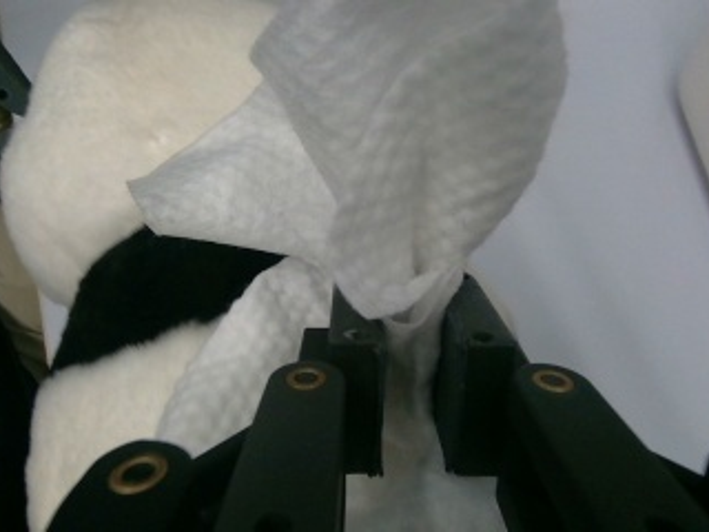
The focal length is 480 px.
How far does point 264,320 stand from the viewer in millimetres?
94

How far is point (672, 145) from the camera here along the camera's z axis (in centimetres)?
24.3

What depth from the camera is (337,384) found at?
68 millimetres

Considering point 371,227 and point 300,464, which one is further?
point 371,227

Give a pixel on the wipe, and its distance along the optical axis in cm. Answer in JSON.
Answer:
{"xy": [404, 156], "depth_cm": 7.3}

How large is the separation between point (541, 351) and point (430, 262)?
0.156 m

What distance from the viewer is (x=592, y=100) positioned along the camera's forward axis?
0.837ft

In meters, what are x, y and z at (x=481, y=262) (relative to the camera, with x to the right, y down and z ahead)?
(0.061, -0.002, 0.230)

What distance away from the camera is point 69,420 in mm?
125

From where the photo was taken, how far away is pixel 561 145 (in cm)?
24.8

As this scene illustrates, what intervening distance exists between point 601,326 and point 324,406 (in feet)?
0.628

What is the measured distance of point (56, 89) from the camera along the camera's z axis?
5.69 inches

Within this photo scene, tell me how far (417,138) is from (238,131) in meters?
0.056

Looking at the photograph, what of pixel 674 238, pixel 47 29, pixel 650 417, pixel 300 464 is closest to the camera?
pixel 300 464

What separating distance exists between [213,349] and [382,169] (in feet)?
0.157

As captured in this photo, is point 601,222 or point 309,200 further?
point 601,222

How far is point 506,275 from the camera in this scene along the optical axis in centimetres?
22.8

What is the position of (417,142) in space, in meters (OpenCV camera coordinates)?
(0.010, -0.019, 0.073)
